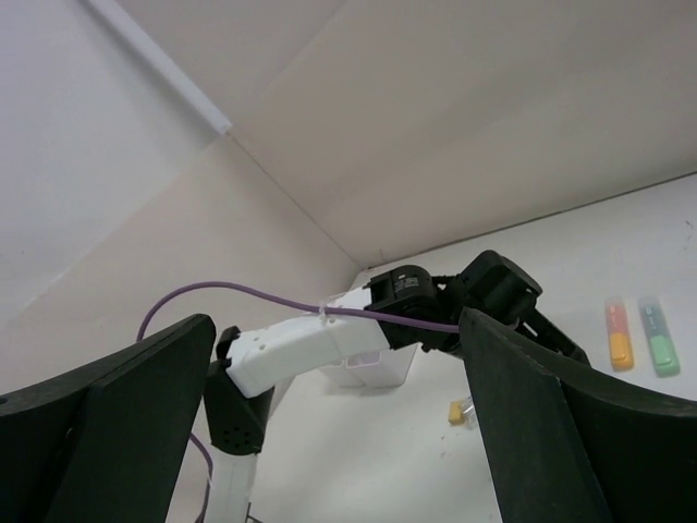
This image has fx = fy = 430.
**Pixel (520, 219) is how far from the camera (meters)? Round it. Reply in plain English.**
The range from the camera to pixel (520, 219) is 0.94 m.

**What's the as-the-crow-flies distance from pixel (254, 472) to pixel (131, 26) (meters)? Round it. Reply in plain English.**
The estimated distance from pixel (131, 26) to pixel (254, 472) is 1.11 m.

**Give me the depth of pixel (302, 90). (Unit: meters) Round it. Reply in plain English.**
The z-distance from the camera to pixel (302, 90) is 0.96 m.

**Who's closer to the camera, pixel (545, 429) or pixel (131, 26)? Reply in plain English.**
Of pixel (545, 429) and pixel (131, 26), the lower depth value goes to pixel (545, 429).

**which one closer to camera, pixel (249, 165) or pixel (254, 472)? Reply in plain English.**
Of pixel (254, 472) and pixel (249, 165), the one nearer the lens is pixel (254, 472).

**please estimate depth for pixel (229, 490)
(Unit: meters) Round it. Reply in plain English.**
Pixel (229, 490) is at a depth of 0.56 m.

